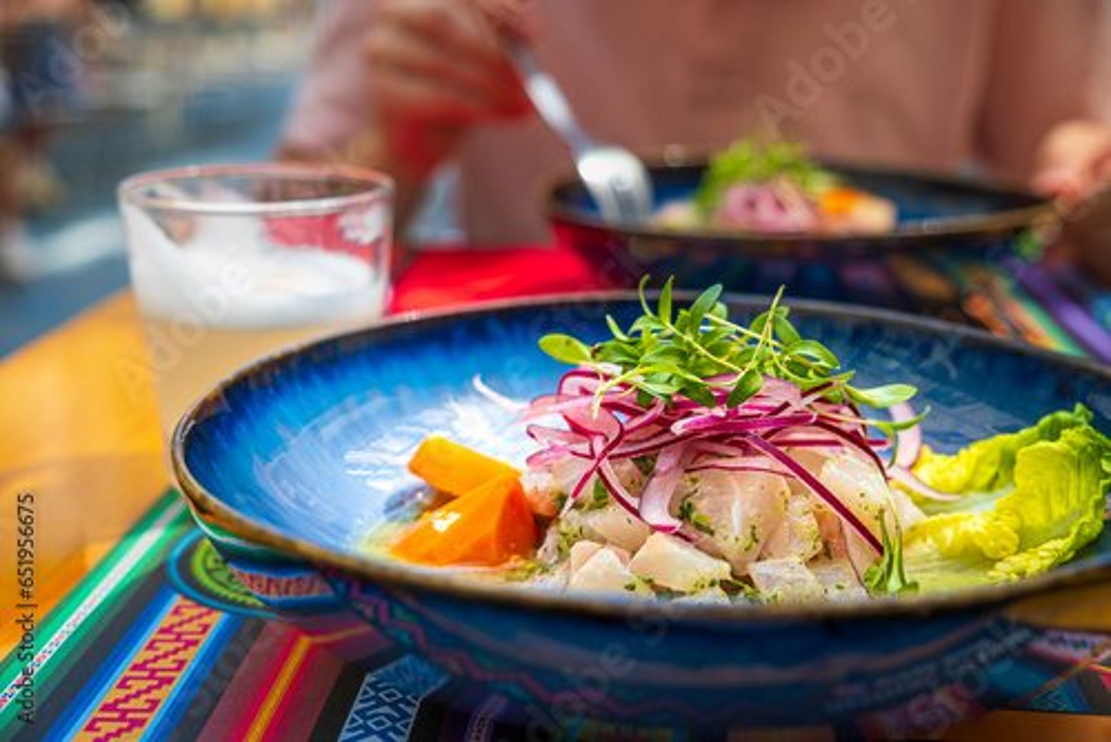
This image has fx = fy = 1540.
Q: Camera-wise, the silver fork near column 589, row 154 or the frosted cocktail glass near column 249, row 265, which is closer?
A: the frosted cocktail glass
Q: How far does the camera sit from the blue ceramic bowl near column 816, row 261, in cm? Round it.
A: 58 centimeters
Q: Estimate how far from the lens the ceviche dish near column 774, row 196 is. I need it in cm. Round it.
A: 70 centimeters
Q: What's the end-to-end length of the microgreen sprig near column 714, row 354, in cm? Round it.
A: 10 centimeters
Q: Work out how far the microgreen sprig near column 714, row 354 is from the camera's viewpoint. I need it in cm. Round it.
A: 43 centimeters
